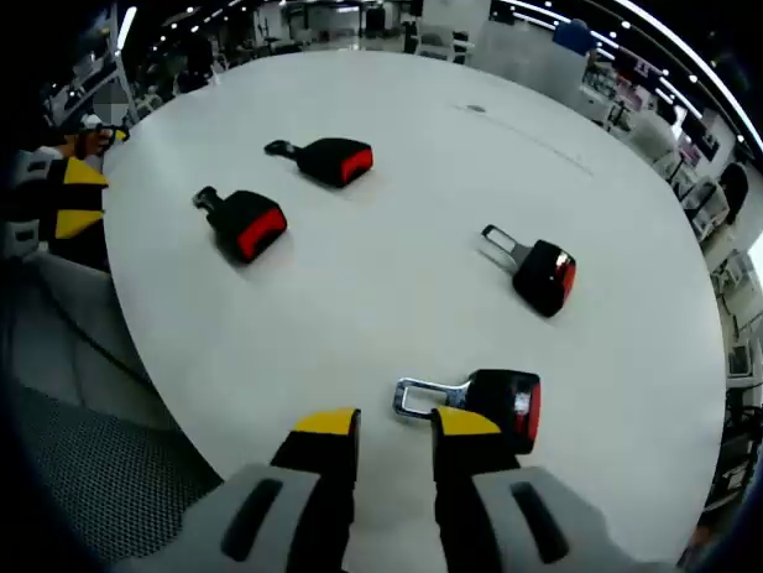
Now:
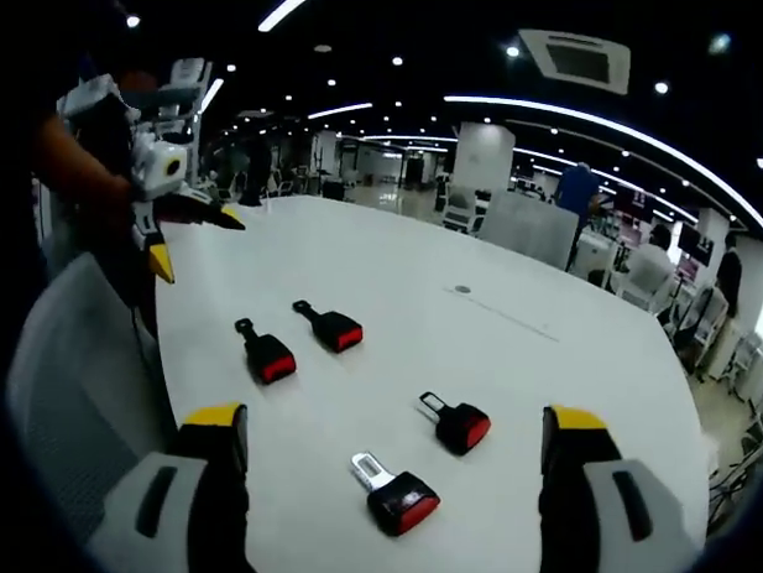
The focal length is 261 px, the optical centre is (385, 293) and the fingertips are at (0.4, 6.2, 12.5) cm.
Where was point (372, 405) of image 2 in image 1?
[413, 245]
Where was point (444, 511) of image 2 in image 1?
[551, 398]
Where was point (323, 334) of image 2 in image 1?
[315, 170]
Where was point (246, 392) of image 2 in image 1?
[223, 282]
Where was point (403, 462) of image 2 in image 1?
[487, 335]
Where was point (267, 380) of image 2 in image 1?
[248, 256]
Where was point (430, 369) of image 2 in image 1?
[472, 192]
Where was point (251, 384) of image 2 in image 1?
[226, 267]
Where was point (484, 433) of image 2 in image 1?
[571, 283]
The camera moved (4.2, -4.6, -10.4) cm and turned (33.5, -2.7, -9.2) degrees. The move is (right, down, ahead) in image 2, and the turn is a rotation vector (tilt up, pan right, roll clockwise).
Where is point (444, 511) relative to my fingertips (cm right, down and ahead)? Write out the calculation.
Same point in image 1: (551, 398)
Lens distortion: too large to triangulate
Estimated depth ≈ 17.0 cm
Right of the camera ≈ 5.3 cm
Down from the camera ≈ 19.7 cm
From the fingertips = (right, down, depth) - fingertips = (5.3, 19.7, 17.0) - (0.4, 6.2, 12.5) = (4.9, 13.5, 4.5) cm
Between the fingers? no
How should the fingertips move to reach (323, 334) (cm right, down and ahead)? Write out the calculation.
Same point in image 1: (315, 170)
Lens distortion: large, but it mostly cancels out here
Corrected for the turn = (315, 170) rotated by (-33.5, 2.7, 9.2) degrees = (341, 323)
Parallax in x = 341 - 323 = 18 px
Pixels from centre = 341 - 385 = -44 px
Depth = (focal length × move right - pixels from centre × move ahead) / parallax = (261 × 4.2 - (-44) × (-10.4)) / 18 = (1096.2 - 457.6) / 18 = 638.6 / 18 = 35.5 cm
Right of the camera ≈ -8.8 cm
Down from the camera ≈ 5.7 cm
From the fingertips = (right, down, depth) - fingertips = (-8.8, 5.7, 35.5) - (0.4, 6.2, 12.5) = (-9.2, -0.5, 23.0) cm
Between the fingers? no
